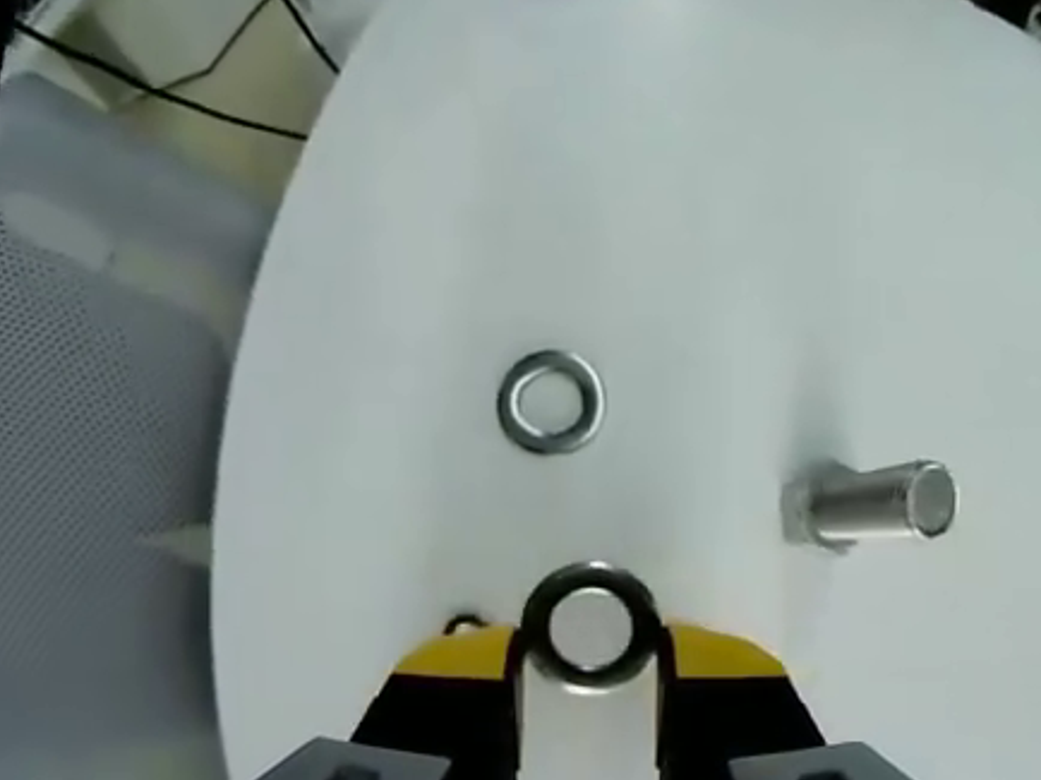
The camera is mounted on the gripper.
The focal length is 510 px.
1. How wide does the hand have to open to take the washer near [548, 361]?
0.035m.
